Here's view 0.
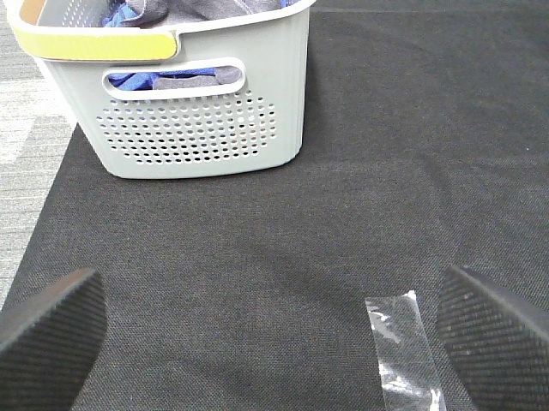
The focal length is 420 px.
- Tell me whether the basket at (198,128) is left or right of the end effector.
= left
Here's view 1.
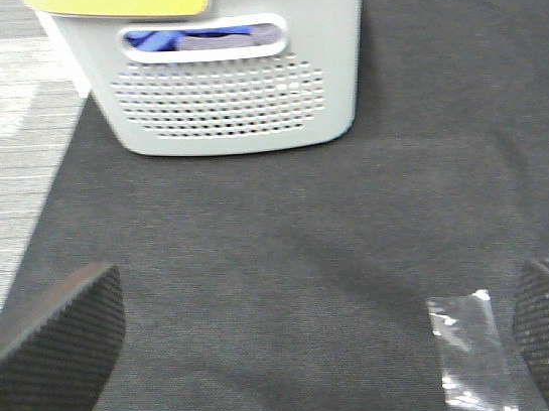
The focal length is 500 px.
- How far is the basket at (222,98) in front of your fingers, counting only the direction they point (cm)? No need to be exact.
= 31
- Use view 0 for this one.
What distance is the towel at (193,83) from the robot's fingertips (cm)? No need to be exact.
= 29
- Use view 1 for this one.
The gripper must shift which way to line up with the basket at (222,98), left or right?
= left
